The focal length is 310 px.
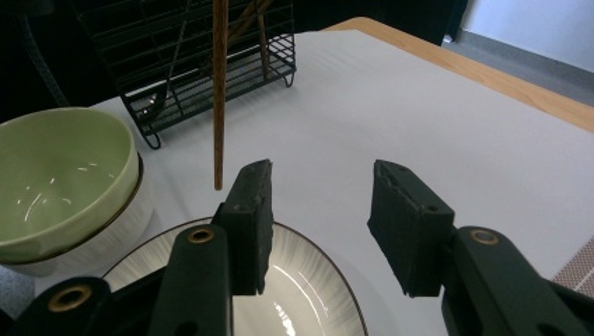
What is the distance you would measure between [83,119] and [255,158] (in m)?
0.154

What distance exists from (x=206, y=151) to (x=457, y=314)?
0.995 ft

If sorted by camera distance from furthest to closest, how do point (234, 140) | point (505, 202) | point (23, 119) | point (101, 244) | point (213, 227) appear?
1. point (234, 140)
2. point (505, 202)
3. point (23, 119)
4. point (101, 244)
5. point (213, 227)

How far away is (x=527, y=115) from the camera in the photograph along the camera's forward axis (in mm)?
334

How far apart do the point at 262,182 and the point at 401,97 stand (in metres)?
0.330

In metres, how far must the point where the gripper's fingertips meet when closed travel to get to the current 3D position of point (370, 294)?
0.141

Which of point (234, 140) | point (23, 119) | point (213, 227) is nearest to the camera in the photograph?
point (213, 227)

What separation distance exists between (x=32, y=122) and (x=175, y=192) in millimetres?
124

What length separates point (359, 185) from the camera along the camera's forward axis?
286 mm

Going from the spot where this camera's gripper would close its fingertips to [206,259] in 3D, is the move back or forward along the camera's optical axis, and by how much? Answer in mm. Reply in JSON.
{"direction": "back", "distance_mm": 50}

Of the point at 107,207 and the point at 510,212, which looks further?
the point at 510,212

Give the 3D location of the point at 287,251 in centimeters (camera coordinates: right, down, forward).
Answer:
(-0.5, 5.9, 21.5)

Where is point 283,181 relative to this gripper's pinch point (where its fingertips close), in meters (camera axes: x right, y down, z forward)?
(-0.020, 0.005, 0.185)

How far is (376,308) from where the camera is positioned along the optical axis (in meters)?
0.211

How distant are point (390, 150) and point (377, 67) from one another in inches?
6.56

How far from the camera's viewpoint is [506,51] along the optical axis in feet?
5.059

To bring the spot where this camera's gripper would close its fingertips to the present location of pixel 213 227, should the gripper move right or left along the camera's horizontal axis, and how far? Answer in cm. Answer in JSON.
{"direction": "left", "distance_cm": 2.9}

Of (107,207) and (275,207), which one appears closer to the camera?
(107,207)

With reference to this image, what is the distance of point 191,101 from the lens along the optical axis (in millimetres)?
370

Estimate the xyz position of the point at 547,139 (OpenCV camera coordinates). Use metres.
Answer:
(0.257, -0.029, 0.307)

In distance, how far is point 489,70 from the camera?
0.434 meters

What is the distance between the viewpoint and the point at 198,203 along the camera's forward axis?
0.939 ft

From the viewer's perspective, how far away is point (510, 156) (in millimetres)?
296

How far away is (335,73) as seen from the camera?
0.424m

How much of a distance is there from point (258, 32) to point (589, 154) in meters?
0.364

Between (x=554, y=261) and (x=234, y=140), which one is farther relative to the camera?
(x=234, y=140)

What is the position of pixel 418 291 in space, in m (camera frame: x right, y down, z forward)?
(0.032, 0.032, 0.078)
